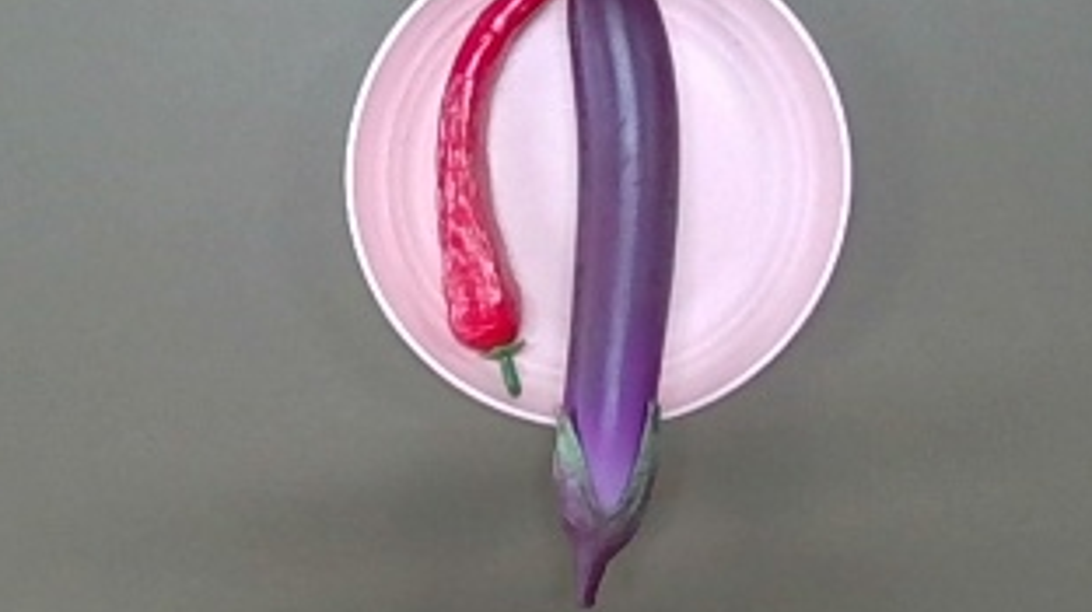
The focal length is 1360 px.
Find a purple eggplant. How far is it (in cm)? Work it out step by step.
Location: (621, 50)
Edges: (574, 272), (668, 274)
Size in pixels = sqrt((668 - 574)^2 + (274 - 272)^2) = 94 px
Actual size: about 3.6 cm
Distance from the camera = focal length * actual size / size in pixels = 1360 * 3.6 / 94 = 52.1 cm
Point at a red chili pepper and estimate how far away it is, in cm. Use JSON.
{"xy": [474, 271], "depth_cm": 53.2}
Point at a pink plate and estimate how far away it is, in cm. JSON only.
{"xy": [761, 113], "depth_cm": 54.2}
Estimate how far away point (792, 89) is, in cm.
53.3
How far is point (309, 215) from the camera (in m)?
0.562
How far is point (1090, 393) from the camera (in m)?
0.554
